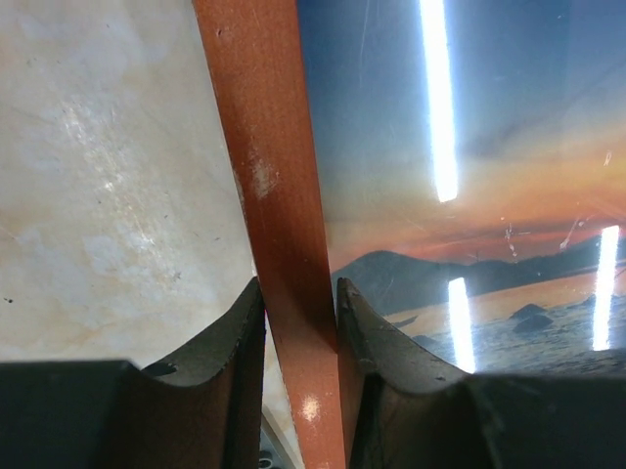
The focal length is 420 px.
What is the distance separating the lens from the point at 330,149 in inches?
5.96

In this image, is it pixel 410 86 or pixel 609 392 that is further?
pixel 410 86

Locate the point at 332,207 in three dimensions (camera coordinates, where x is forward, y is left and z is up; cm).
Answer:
(16.3, -0.7, 1.0)

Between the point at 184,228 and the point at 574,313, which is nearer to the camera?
the point at 184,228

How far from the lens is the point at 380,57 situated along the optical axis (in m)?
0.139

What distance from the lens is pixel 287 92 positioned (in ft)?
0.324

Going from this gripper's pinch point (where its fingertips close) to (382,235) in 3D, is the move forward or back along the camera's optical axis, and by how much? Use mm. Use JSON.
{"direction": "forward", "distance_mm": 24}

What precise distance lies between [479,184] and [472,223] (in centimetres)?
1.7

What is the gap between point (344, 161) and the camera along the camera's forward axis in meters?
0.155

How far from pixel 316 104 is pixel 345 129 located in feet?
0.046

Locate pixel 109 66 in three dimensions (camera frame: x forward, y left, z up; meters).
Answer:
(0.129, 0.064, 0.052)

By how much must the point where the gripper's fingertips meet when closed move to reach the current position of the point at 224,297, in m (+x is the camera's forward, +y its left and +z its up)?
(0.029, 0.034, -0.007)

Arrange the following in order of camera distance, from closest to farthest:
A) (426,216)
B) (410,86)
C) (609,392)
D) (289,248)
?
(609,392)
(289,248)
(410,86)
(426,216)

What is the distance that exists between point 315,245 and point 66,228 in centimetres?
9.7

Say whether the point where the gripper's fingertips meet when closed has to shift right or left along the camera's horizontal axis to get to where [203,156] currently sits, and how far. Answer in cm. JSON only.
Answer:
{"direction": "left", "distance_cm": 3.5}

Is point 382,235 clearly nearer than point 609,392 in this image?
No

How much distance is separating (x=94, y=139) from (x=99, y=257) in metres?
0.047

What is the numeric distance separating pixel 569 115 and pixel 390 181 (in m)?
0.070

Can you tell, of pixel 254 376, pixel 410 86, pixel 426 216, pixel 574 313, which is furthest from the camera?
pixel 574 313

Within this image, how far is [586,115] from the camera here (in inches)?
6.23

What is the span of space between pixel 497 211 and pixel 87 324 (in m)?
0.176

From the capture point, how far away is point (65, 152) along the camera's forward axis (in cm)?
13.9

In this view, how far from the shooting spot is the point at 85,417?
0.104 ft

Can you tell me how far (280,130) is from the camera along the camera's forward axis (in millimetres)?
103

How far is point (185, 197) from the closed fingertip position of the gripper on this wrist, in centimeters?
5.5

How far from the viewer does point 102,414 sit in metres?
0.032

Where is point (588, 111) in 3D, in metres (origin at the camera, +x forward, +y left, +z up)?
(0.157, -0.102, 0.046)
